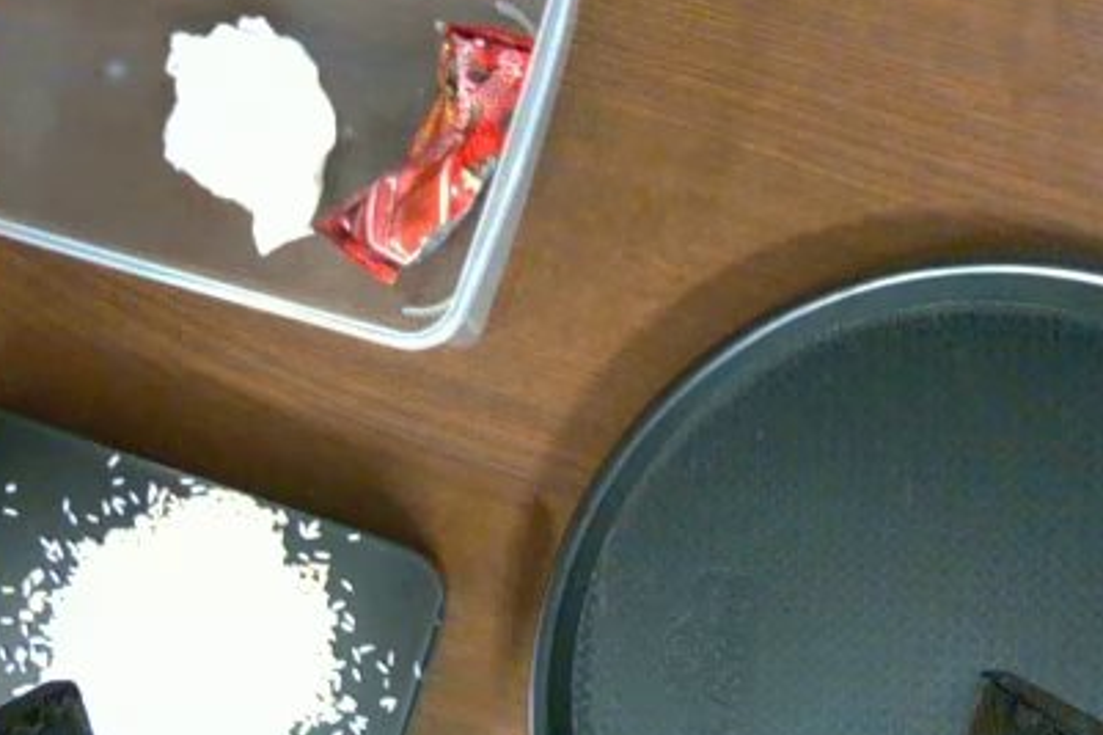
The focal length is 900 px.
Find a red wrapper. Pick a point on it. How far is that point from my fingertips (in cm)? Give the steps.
Where the fingertips would meet: at (529, 726), depth ~ 9.5 cm
Red wrapper: at (408, 210), depth ~ 37.4 cm
Ahead = object depth - fingertip depth = 37.4 - 9.5 = 27.9 cm
Right of the fingertips ~ -5.3 cm
Down from the fingertips ~ -11.7 cm
Straight-line distance = sqrt(ahead**2 + right**2 + down**2) = sqrt(27.9**2 + (-5.3)**2 + (-11.7)**2) = 30.7 cm
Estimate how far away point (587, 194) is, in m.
0.398
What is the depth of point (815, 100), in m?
0.389
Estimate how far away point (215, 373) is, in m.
0.413
